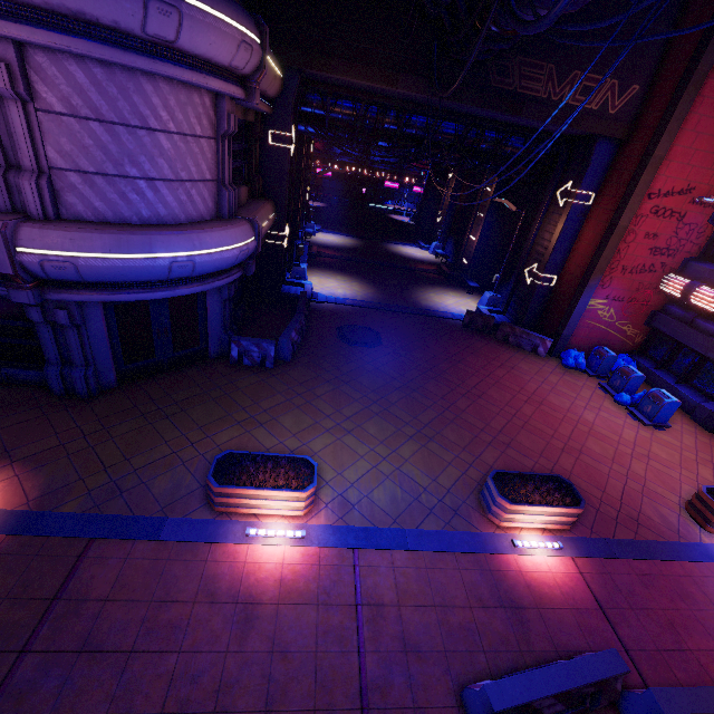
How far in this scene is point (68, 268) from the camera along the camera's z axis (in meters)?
7.52

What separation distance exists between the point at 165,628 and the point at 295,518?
110 inches

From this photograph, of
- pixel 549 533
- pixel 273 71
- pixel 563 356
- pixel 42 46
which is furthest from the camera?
pixel 563 356

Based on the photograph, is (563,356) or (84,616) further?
(563,356)

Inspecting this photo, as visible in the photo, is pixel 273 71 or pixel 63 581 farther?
pixel 273 71

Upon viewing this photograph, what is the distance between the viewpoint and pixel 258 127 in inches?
531

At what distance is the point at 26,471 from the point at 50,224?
206 inches

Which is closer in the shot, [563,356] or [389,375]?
[389,375]

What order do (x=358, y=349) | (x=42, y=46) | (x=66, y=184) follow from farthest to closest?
1. (x=358, y=349)
2. (x=66, y=184)
3. (x=42, y=46)

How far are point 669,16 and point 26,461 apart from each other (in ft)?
79.7

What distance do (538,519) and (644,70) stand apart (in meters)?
17.1

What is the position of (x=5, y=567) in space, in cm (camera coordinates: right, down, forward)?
(-599, 358, 608)

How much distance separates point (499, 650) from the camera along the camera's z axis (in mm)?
6238

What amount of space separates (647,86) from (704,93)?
6.92 feet

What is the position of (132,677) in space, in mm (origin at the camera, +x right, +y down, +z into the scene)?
(-3252, 4640, 5164)

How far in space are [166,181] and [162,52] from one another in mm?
2425

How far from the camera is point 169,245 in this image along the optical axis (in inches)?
328

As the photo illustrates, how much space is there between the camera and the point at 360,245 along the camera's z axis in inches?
1228

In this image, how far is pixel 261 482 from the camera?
7.56 meters

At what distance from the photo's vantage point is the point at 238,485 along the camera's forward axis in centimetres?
739

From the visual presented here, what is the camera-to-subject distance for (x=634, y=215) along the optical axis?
47.4ft

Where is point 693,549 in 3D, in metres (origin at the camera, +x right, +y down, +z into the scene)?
(8.31, 4.75, 8.82)

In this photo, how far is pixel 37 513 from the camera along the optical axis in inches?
272
